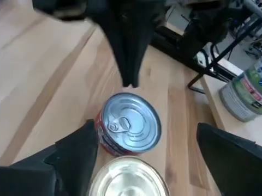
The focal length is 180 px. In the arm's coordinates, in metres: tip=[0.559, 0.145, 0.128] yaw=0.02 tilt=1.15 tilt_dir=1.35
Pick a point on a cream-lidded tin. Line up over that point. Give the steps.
Cream-lidded tin: at (127, 177)
Going straight down, the gripper lands at: (104, 172)
Gap right in the image ≈ 0.025 m
Gap up in the image ≈ 0.000 m
Image right, in the arm's axes = (cos(yaw), sin(yaw)) = (cos(0.02), sin(0.02)) = (1.000, 0.020)
Image up, in the arm's axes = (-sin(yaw), cos(yaw)) = (-0.020, 1.000)
Move = gap right × image right + gap up × image up = 0.025 × (1.000, 0.020) + 0.000 × (-0.020, 1.000) = (0.025, 0.001) m
Target = tip + move = (0.559, 0.145) + (0.025, 0.001) = (0.584, 0.146) m
Length of the move = √(0.025² + 0.001²) = 0.025 m
Lined up already (within 0.02 m)? 0.025 ≥ 0.02, so no
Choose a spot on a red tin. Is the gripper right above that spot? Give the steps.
Red tin: at (129, 126)
Going straight down, the gripper lands at: (104, 172)
Gap right in the image ≈ 0.028 m
Gap up in the image ≈ 0.062 m
Image right, in the arm's axes = (cos(yaw), sin(yaw)) = (cos(0.02), sin(0.02)) = (1.000, 0.020)
Image up, in the arm's axes = (-sin(yaw), cos(yaw)) = (-0.020, 1.000)
Move = gap right × image right + gap up × image up = 0.028 × (1.000, 0.020) + 0.062 × (-0.020, 1.000) = (0.027, 0.063) m
Target = tip + move = (0.559, 0.145) + (0.027, 0.063) = (0.586, 0.208) m
Length of the move = √(0.027² + 0.063²) = 0.069 m
Lined up (within 0.02 m)? 0.069 ≥ 0.02, so no
